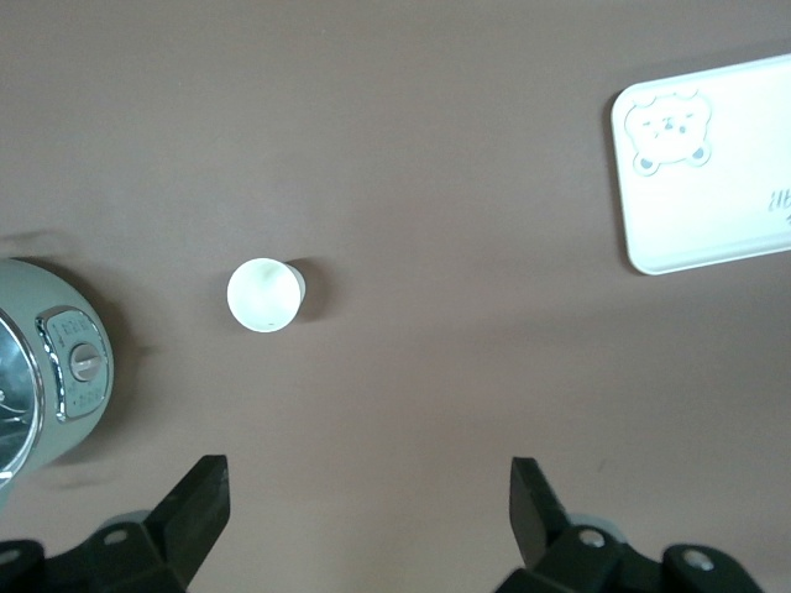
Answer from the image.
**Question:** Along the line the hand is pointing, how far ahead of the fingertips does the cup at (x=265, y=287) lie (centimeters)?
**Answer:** 35.7

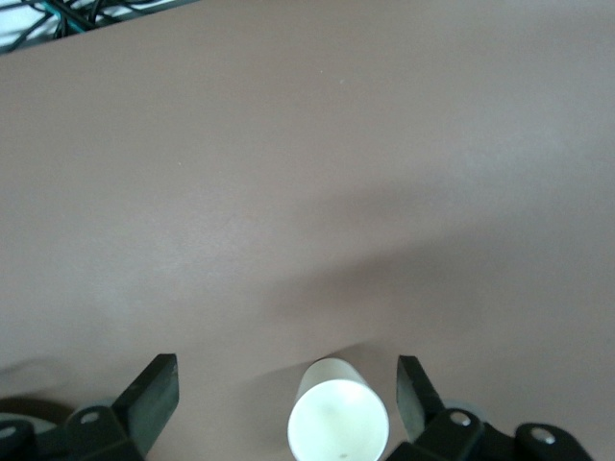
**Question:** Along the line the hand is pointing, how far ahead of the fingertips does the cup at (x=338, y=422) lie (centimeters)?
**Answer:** 13.7

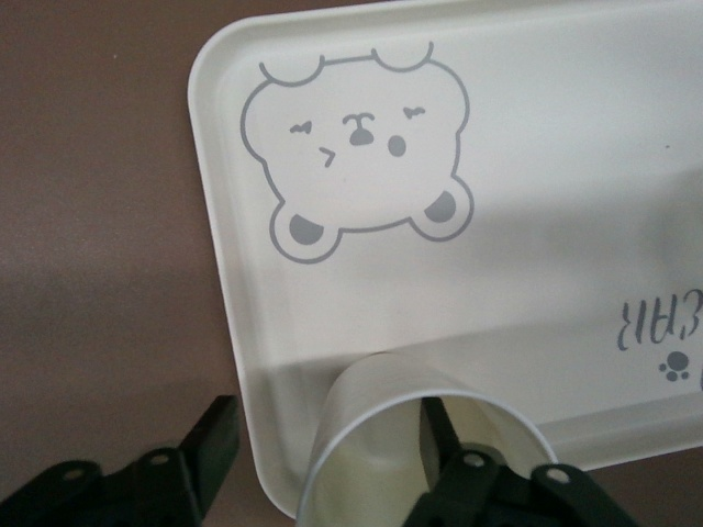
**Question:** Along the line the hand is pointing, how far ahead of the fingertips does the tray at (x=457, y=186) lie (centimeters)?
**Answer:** 3.8

